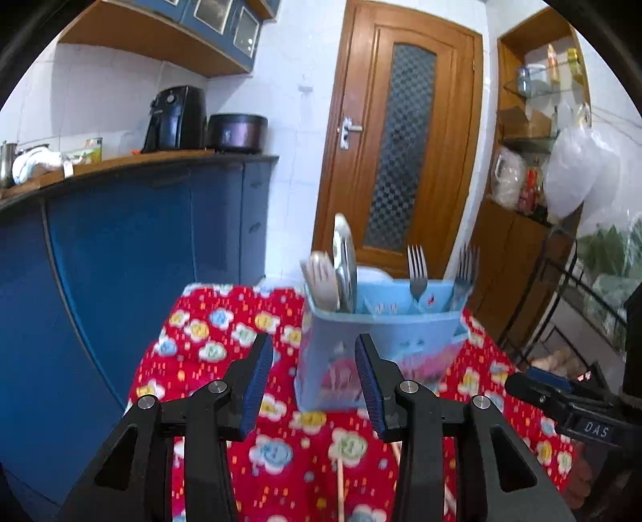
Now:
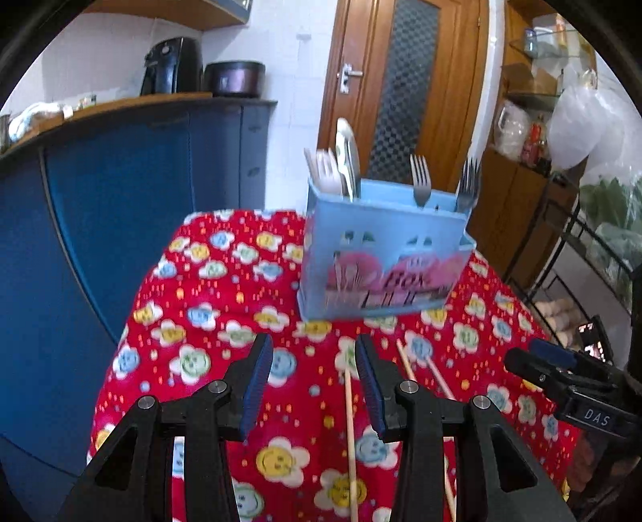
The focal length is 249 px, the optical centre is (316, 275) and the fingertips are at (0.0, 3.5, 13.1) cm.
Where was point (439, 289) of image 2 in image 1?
[432, 376]
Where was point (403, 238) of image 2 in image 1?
[395, 343]
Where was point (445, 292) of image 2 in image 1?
[439, 376]
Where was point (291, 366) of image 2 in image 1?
[288, 456]
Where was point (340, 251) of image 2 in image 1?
[334, 358]
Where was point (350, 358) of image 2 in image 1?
[343, 448]
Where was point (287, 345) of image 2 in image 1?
[284, 436]
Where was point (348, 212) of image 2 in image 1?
[341, 327]
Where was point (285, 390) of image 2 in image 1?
[281, 477]
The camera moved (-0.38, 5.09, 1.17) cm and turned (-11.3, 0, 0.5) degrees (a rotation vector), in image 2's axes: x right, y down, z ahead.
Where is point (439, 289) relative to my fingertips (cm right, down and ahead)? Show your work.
Same point in image 1: (432, 376)
Lens distortion: too large to triangulate
Depth by eye: about 26.4 cm
Right of the camera: about 14.3 cm
Down from the camera: about 1.6 cm
Offset = (right, down, depth) - fingertips = (14.3, 1.6, 26.4) - (0.0, 3.5, 13.1) = (14.3, -1.9, 13.3) cm
Between the fingers? no
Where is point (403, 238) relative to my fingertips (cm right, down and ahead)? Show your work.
Same point in image 1: (395, 343)
Lens distortion: too large to triangulate
Depth by eye: about 20.4 cm
Right of the camera: about 7.5 cm
Down from the camera: about -3.2 cm
Offset = (right, down, depth) - fingertips = (7.5, -3.2, 20.4) - (0.0, 3.5, 13.1) = (7.5, -6.7, 7.3) cm
Between the fingers? no
